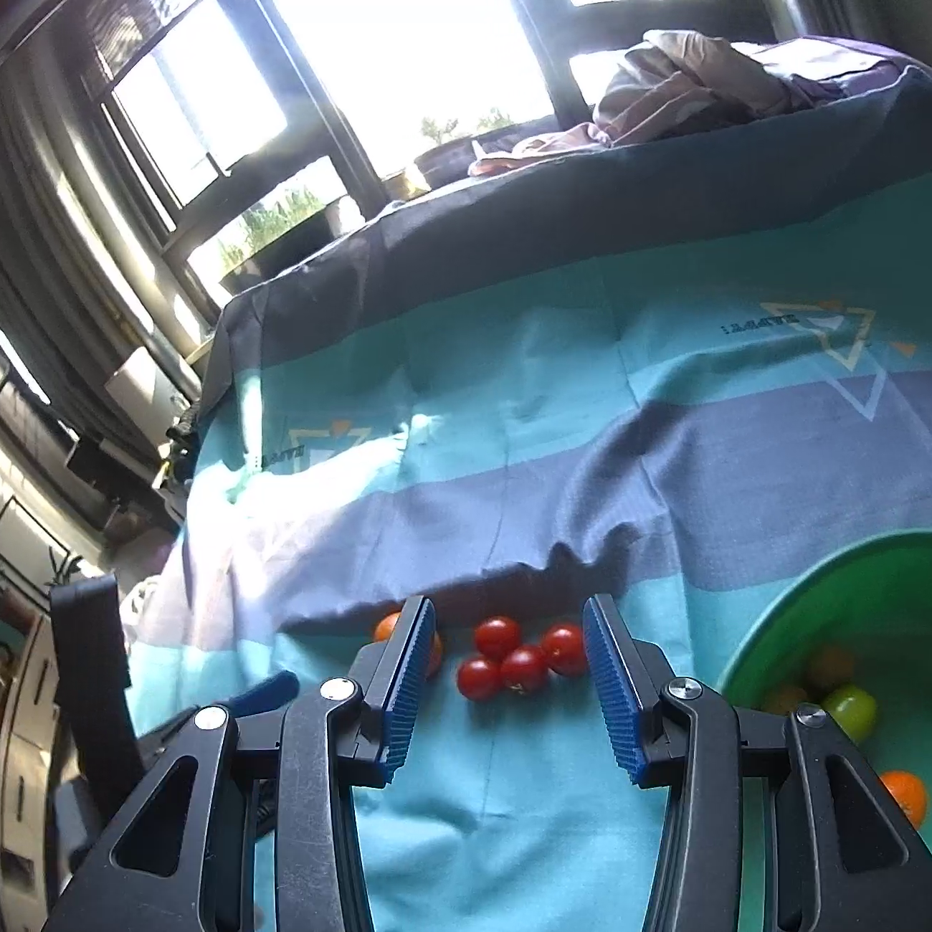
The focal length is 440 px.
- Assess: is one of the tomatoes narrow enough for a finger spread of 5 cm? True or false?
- True
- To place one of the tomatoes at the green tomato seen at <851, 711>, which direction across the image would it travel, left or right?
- Right
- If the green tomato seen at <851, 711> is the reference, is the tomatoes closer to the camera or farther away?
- Farther
